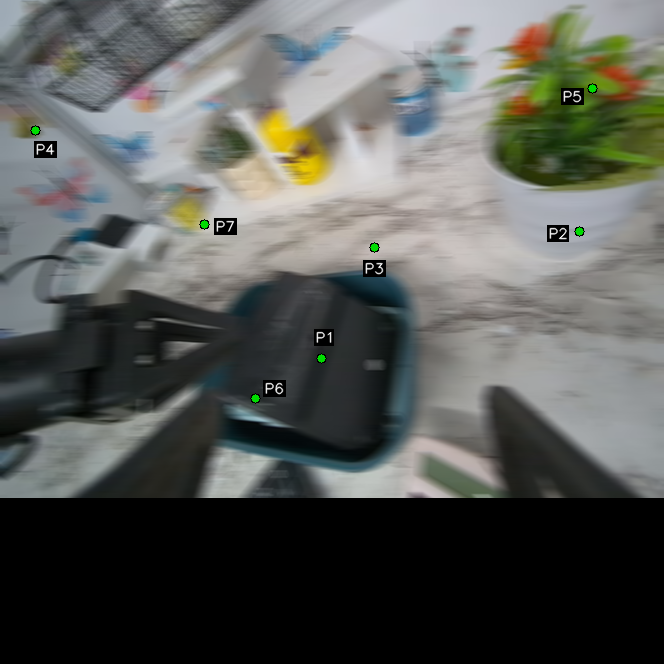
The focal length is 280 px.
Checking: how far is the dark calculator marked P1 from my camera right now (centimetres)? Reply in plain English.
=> Somewhere near 23.7cm.
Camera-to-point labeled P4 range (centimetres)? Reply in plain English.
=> About 67.1cm.
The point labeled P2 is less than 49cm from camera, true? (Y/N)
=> Y
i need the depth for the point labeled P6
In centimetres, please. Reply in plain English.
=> It's roughly 22.1cm from the lens.
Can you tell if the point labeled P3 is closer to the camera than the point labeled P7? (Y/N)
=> Y
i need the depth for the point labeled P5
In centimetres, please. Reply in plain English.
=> Estimated at 15.8cm.
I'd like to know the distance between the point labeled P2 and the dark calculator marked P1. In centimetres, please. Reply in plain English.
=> They're about 24.1cm apart.
